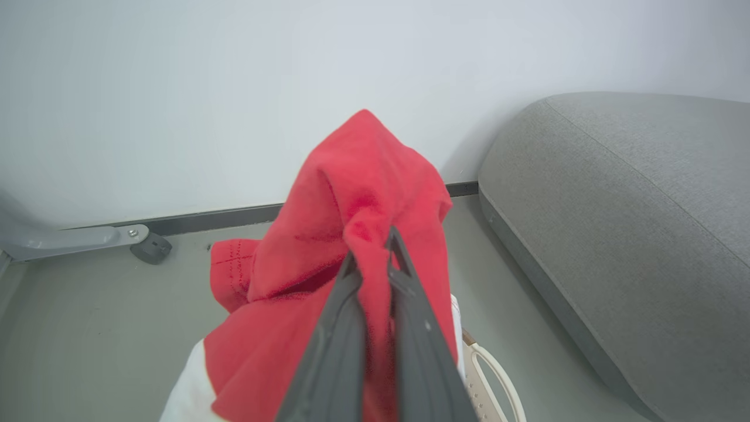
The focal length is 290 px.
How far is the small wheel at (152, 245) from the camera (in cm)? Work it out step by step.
Physical size ≈ 5.7 cm
Edges: (141, 259), (161, 236)
Size in the image = √((161 − 141)² + (259 − 236)²) = 30 px
Distance from the camera = focal length × physical size ÷ size in the image = 290 × 5.7 ÷ 30 = 55.1 cm
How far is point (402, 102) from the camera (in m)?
0.528
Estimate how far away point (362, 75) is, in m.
0.468
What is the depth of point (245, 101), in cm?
44.2
